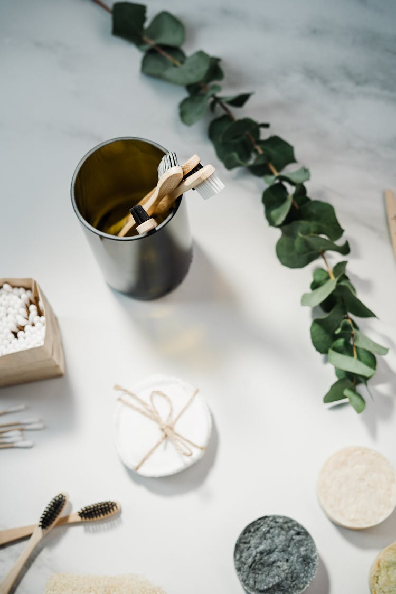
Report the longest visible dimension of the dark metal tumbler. around 11.9cm
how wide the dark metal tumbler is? around 7.5cm
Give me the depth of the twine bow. around 69.4cm
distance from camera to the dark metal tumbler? around 70.2cm
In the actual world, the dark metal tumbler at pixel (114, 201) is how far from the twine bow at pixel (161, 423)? around 17.2cm
